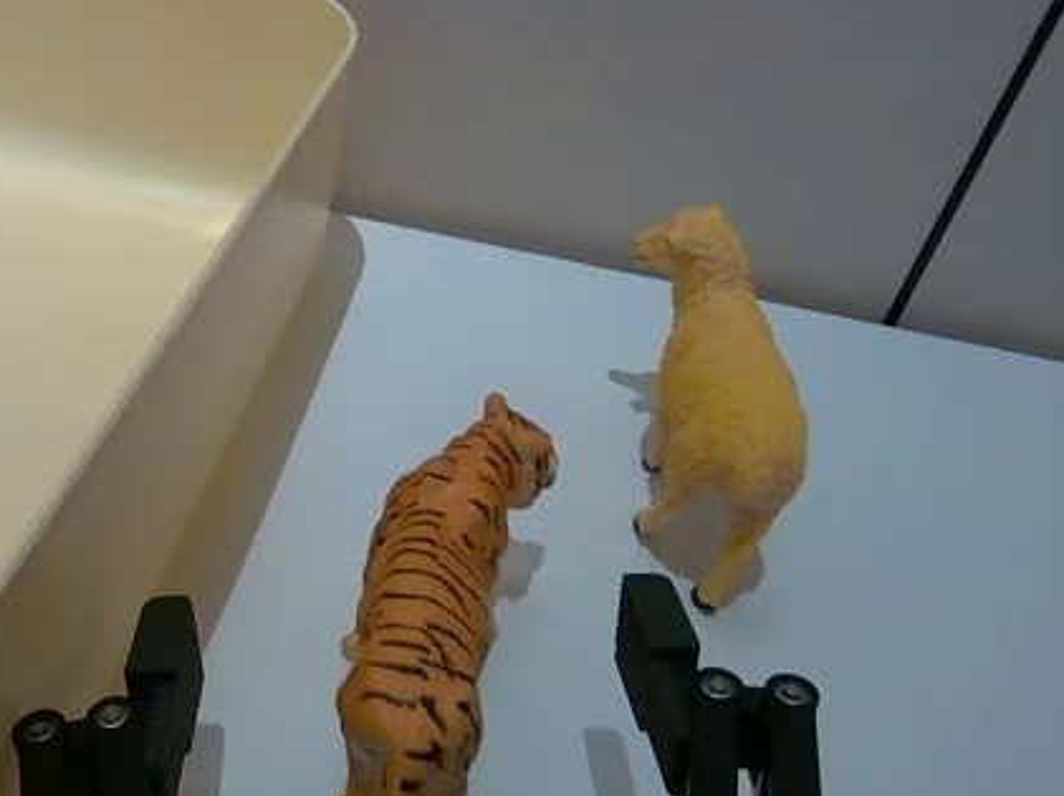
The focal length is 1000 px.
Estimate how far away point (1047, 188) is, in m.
0.33
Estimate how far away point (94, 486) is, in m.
0.16
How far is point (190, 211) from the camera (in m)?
0.34
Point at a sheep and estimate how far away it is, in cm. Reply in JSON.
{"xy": [721, 408], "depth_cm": 22.7}
